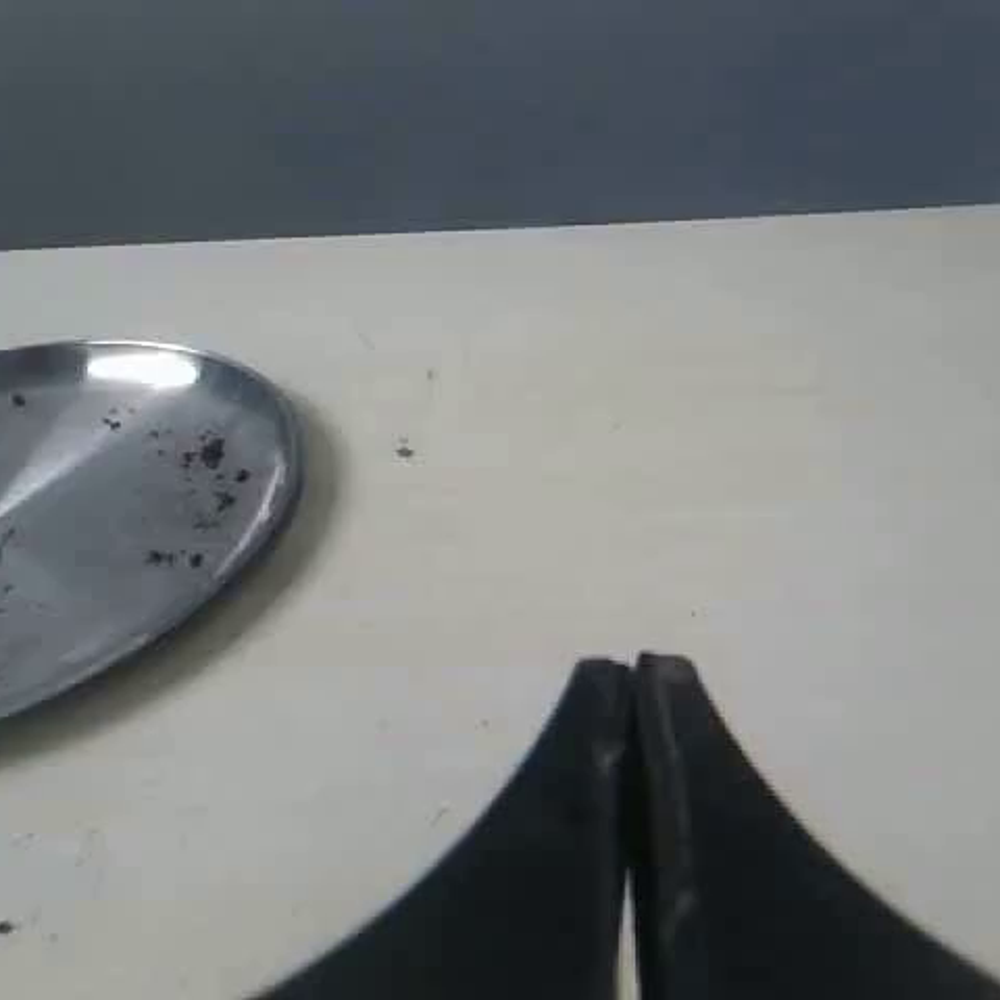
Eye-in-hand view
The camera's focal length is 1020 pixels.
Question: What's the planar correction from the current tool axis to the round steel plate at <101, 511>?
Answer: left 223 millimeters; down 102 millimeters

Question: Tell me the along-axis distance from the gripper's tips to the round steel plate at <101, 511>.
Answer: 302 millimeters

